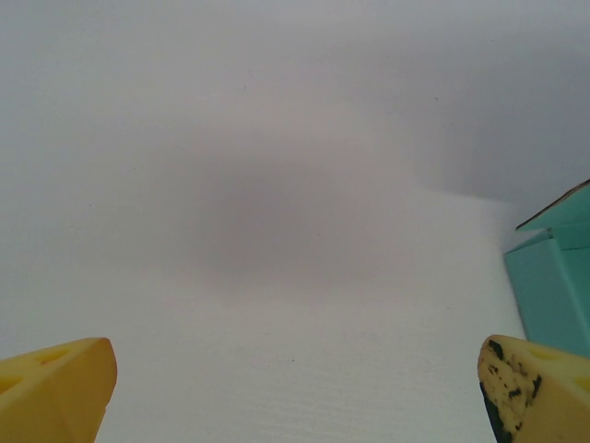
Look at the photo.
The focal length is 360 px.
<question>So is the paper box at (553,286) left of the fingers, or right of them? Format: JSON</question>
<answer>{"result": "right"}</answer>
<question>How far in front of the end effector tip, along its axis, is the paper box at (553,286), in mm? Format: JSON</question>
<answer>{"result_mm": 98}</answer>
